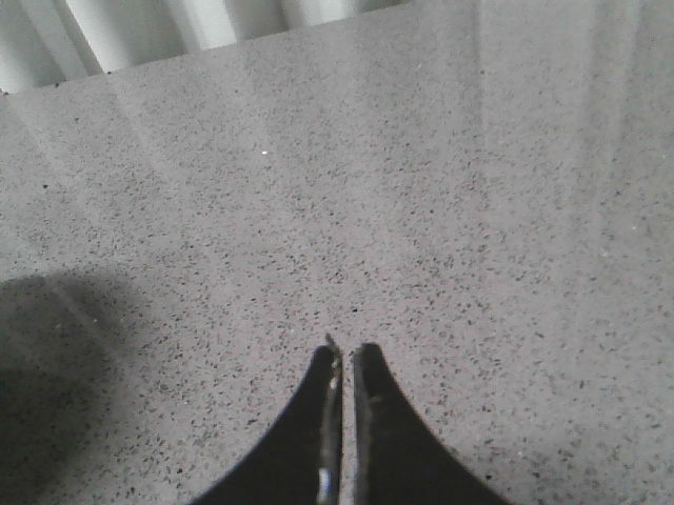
Distance of the spot at (330, 480) from camera < 0.05 m?
No.
the depth at the spot at (524, 136)?
0.356 m.
Between the spot at (532, 475) and the spot at (280, 88), which is at greater depth?
The spot at (280, 88).
Find the distance between the spot at (519, 370) and the camera.
0.229 m.
Quick one: depth of the spot at (609, 382)?
0.217 m.
